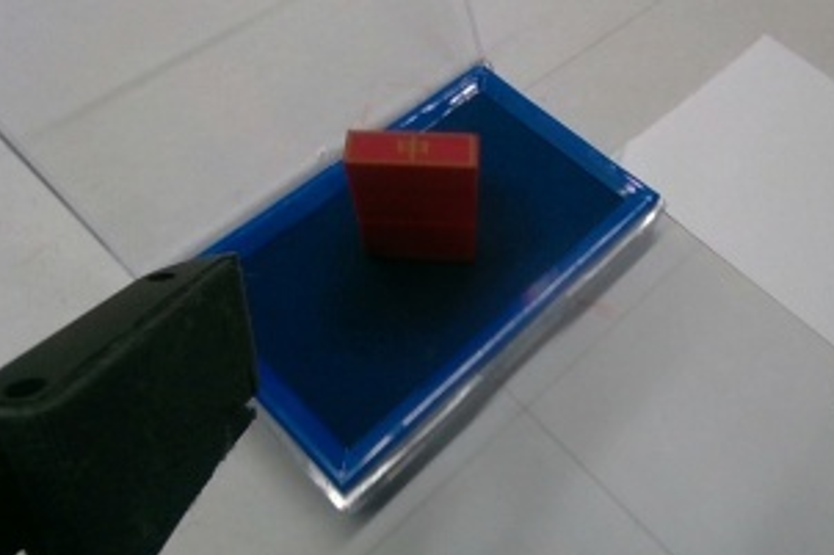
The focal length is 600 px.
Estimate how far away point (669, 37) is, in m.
0.252
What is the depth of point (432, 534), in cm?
16.0
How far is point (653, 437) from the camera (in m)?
0.176
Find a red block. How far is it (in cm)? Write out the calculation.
Position in the image: (412, 194)
Edge pixels: (352, 196), (479, 196)
Apparent span = 479 − 352 = 127 px
Physical span ≈ 3.3 cm
Distance = focal length × physical span ÷ apparent span = 600 × 3.3 ÷ 127 = 15.6 cm
